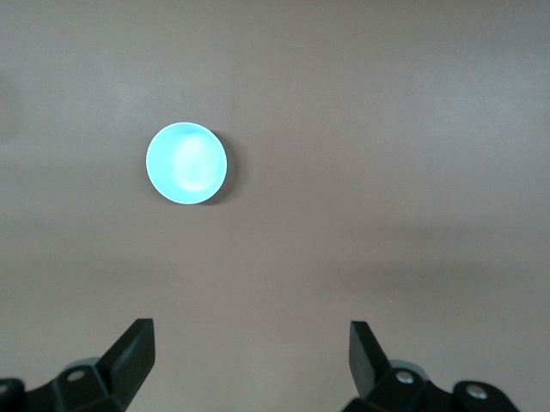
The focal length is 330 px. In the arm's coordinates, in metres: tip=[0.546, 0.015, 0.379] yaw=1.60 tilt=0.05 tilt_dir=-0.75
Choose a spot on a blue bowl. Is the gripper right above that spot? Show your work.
Blue bowl: at (186, 160)
Where the gripper would land: (275, 209)
Error right in the image ~ -0.141 m
Error up in the image ~ 0.079 m
Image right, in the arm's axes = (cos(yaw), sin(yaw)) = (cos(1.60), sin(1.60)) = (-0.029, 1.000)
Image up, in the arm's axes = (-sin(yaw), cos(yaw)) = (-1.000, -0.029)
Move = error right * image right + error up * image up = -0.141 * (-0.029, 1.000) + 0.079 * (-1.000, -0.029) = (-0.075, -0.143) m
New position = tip + move = (0.546, 0.015) + (-0.075, -0.143) = (0.471, -0.128) m
Distance to move = sqrt((-0.075)**2 + (-0.143)**2) = 0.161 m
Lined up (within 0.02 m)? 0.161 >= 0.02, so no
